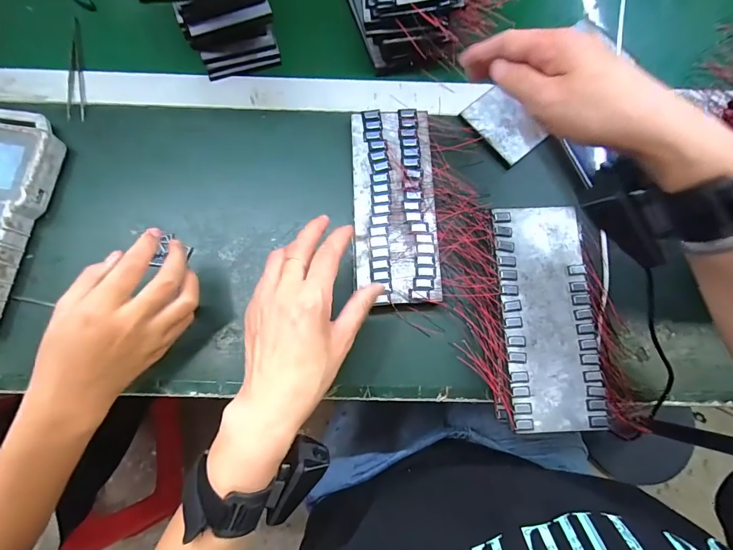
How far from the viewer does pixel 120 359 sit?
298 mm

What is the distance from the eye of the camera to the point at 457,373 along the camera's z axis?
35.9 cm

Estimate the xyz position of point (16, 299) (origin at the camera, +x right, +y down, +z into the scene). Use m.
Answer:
(-0.338, 0.023, 0.366)

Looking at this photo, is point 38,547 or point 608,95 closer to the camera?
point 608,95

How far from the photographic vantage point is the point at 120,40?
1.450ft

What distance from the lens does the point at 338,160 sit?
0.40 m

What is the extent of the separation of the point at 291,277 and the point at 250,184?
0.17 metres

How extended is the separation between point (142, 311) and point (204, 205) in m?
0.14

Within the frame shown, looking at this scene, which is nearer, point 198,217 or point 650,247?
point 650,247

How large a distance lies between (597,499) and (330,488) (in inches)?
12.52

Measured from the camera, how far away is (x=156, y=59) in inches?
17.68

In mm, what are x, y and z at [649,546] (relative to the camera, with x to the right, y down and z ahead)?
(154, 148, 207)

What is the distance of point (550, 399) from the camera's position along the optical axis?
326 millimetres

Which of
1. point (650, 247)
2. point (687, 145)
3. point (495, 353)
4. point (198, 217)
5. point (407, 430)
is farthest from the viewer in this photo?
point (407, 430)

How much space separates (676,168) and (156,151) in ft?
1.47

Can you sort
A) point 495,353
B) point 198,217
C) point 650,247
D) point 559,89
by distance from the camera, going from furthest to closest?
point 198,217 > point 495,353 > point 650,247 > point 559,89

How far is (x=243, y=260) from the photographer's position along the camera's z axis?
38.1cm

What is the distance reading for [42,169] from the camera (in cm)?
37.1

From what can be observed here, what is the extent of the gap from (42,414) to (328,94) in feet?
1.27

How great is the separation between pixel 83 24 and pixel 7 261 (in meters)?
0.28

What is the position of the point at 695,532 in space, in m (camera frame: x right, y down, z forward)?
(0.196, 0.154, 0.226)

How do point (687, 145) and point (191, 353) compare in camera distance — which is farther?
point (191, 353)

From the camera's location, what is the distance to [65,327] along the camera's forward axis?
0.28 metres
